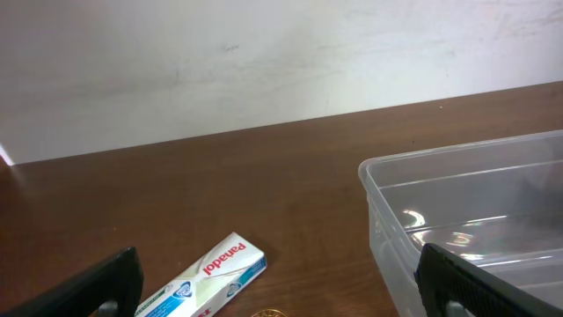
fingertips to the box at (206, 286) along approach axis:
10.7 cm
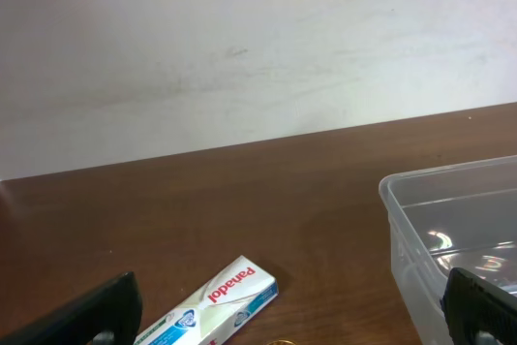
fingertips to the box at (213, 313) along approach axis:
10.9 cm
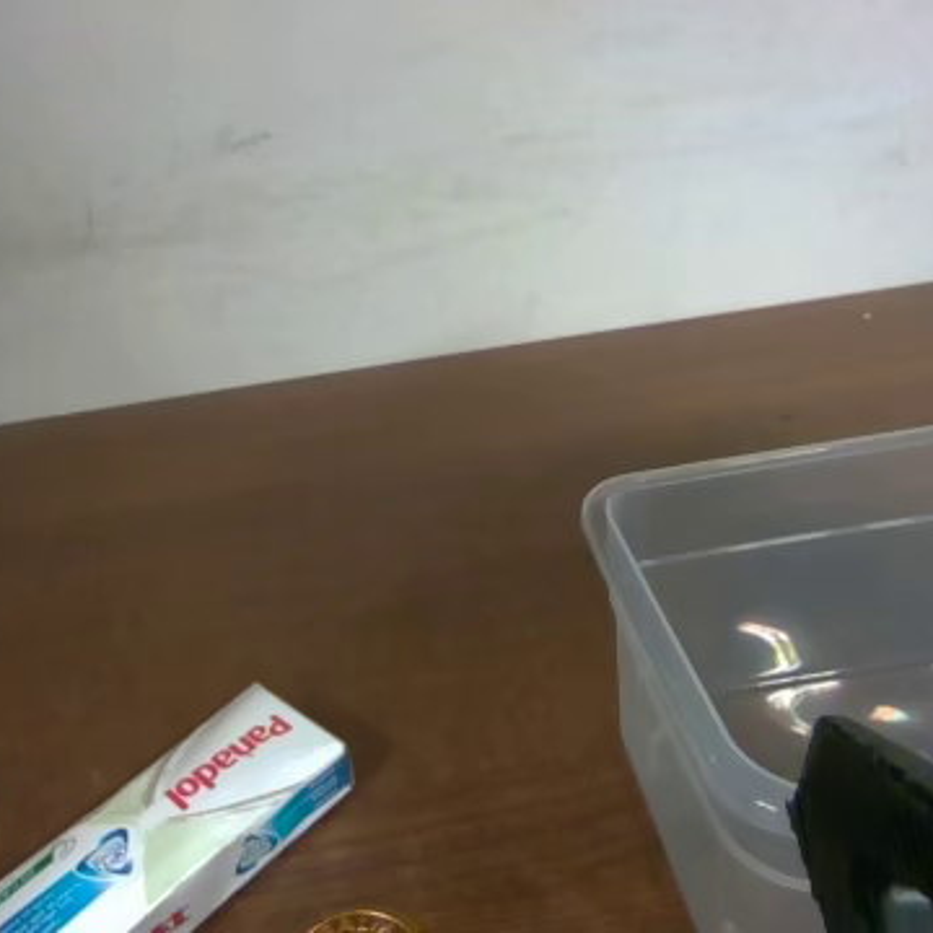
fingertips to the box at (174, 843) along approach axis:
10.7 cm
